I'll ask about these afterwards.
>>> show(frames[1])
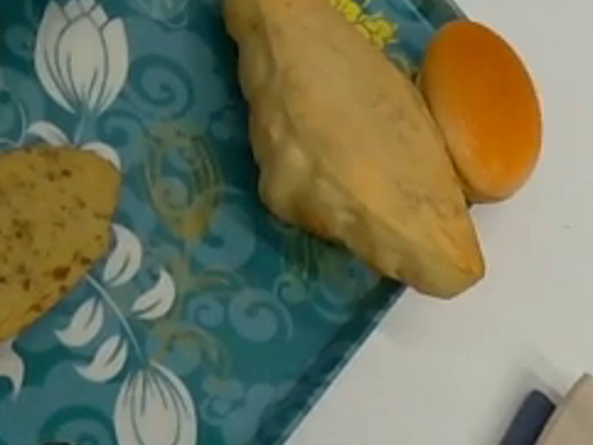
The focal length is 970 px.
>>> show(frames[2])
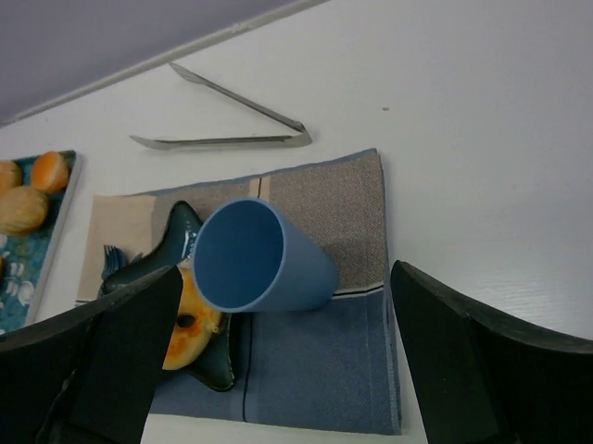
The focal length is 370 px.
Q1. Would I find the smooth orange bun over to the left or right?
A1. left

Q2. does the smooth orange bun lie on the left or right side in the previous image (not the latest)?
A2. right

